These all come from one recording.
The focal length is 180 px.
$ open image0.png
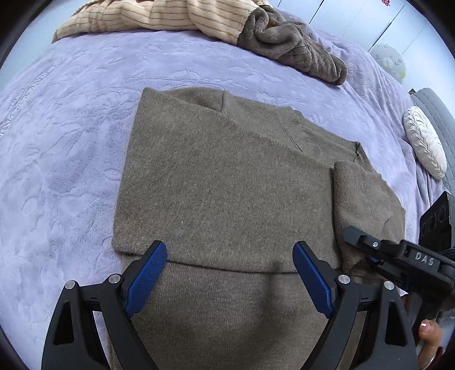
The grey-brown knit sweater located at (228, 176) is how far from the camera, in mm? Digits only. 157
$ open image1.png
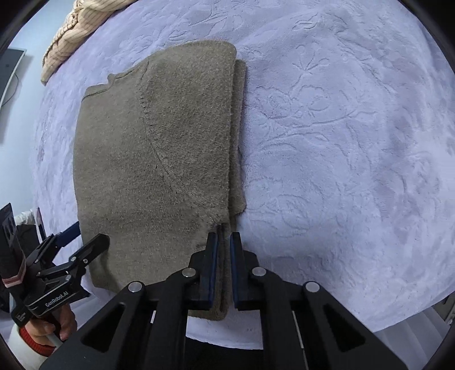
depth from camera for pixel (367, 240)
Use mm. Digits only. 109
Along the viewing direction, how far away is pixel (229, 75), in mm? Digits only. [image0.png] 221
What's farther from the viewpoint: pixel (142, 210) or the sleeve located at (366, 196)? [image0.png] sleeve located at (366, 196)
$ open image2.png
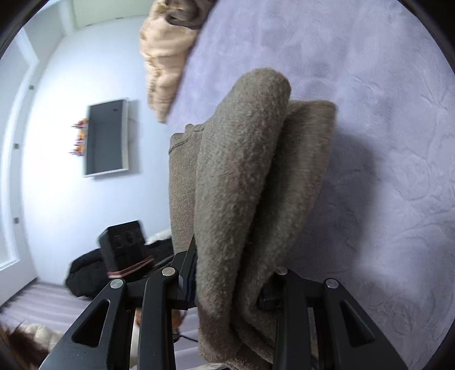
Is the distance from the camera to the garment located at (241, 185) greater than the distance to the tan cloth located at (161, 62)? No.
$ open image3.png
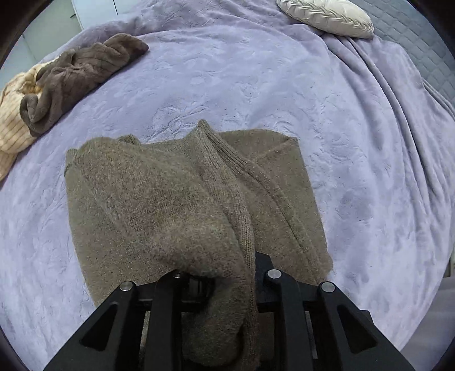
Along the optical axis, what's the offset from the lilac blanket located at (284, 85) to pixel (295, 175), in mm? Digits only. -74
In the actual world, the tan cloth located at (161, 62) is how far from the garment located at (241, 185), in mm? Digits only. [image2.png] 663
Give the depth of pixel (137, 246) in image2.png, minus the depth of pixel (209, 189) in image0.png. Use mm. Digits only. 84
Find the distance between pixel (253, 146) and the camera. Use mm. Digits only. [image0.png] 177
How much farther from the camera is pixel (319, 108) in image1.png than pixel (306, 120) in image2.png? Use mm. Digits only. 58
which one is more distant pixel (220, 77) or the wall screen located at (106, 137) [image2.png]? wall screen located at (106, 137)
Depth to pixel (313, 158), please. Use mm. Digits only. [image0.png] 198
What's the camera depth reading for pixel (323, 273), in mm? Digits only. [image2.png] 125
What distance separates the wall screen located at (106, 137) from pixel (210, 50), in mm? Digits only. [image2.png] 1404
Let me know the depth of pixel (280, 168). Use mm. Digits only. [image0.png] 178
